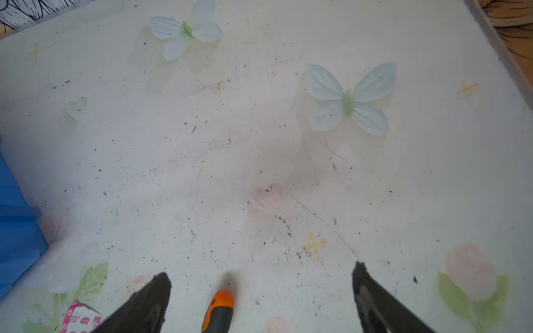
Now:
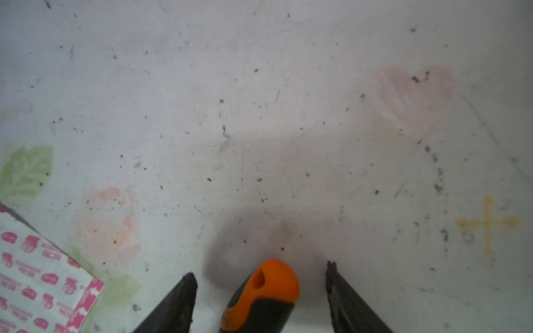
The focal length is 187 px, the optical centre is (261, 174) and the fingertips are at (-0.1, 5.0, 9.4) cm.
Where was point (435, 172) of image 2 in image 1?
[286, 227]
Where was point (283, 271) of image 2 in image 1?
[226, 293]
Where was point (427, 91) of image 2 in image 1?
[273, 194]
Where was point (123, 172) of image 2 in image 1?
[145, 265]
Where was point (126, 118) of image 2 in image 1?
[145, 237]
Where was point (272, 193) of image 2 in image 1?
[218, 256]
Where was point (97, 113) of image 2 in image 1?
[130, 239]
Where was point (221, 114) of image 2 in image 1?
[189, 224]
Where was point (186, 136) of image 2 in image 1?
[175, 239]
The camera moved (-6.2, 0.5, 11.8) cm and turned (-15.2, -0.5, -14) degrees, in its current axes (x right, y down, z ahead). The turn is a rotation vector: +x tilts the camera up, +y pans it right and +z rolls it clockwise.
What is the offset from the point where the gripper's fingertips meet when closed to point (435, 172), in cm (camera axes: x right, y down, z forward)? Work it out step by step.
Match in image 1: (286, 227)
Lens distortion: small
Without the rotation = (286, 227) rotated by (15.2, 0.5, 14) degrees = (279, 181)
Shift in x = 279 − 435 = -156 px
Pixels from centre = 279 − 261 = 18 px
Depth = (focal length × move right − pixels from centre × move ahead) ÷ shift = (187 × (-6.2) − 18 × 11.8) ÷ (-156) = (-1159.4 − 212.4) ÷ (-156) = -1371.8 ÷ (-156) = 8.8 cm
Right of the camera = (x − centre x) × depth ÷ focal length = (435 − 261) × 8.8 ÷ 187 = 8.2 cm
Down from the camera = (y − centre y) × depth ÷ focal length = (172 − 174) × 8.8 ÷ 187 = -0.1 cm
From the fingertips = (right, down, depth) − fingertips = (8.2, -0.1, 8.8) − (-0.1, 5.0, 9.4) = (8.3, -5.1, -0.6) cm
Between the fingers? no
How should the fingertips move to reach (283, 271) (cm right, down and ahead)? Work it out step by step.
Match in image 1: (226, 293)
Lens distortion: small
Without the rotation = (226, 293) rotated by (15.2, 0.5, 14) degrees = (212, 222)
Shift in x = 212 − 283 = -71 px
Pixels from centre = 212 − 261 = -49 px
Depth = (focal length × move right − pixels from centre × move ahead) ÷ shift = (187 × (-6.2) − (-49) × 11.8) ÷ (-71) = (-1159.4 − (-578.2)) ÷ (-71) = -581.2 ÷ (-71) = 8.2 cm
Right of the camera ≈ 0.9 cm
Down from the camera ≈ 4.0 cm
From the fingertips = (right, down, depth) − fingertips = (0.9, 4.0, 8.2) − (-0.1, 5.0, 9.4) = (1.0, -1.0, -1.2) cm
Between the fingers? maybe
